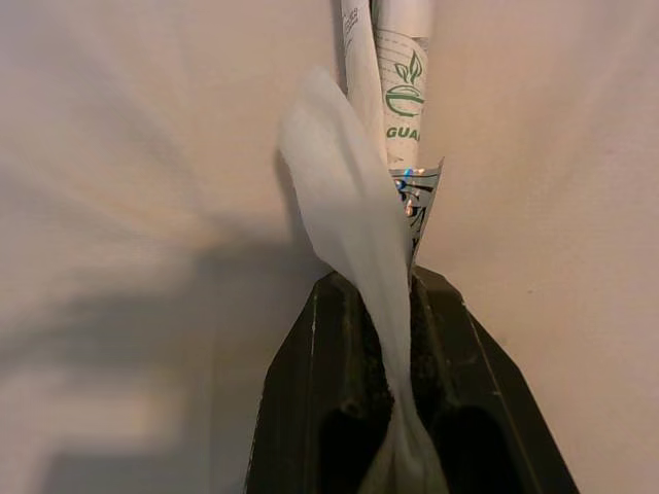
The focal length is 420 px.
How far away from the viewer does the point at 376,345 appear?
6.6 cm

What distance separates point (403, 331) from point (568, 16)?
0.10 meters

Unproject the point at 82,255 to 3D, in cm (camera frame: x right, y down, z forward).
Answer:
(-5.8, 0.3, 9.7)

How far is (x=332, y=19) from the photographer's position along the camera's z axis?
106 mm

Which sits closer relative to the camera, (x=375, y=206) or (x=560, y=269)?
(x=375, y=206)

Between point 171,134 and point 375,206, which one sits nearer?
point 375,206

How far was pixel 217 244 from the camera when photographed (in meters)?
0.10

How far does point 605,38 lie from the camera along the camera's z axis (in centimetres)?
10.9

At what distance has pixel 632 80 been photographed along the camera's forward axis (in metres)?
0.11

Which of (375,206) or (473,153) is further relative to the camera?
(473,153)

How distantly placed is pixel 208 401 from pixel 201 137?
62 millimetres

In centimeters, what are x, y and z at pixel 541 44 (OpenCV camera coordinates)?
(5.6, -5.2, 10.8)

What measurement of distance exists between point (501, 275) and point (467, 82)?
0.164 feet

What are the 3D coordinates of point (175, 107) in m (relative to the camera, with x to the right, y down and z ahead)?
(-0.038, -0.034, 0.103)

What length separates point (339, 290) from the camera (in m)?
0.07

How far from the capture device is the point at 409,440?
0.207 feet

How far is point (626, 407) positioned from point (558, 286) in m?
0.03

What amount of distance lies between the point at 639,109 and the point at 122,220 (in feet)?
0.44

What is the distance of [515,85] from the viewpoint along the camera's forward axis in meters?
0.11

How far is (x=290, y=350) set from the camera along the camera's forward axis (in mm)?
64

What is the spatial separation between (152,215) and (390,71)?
0.07 m
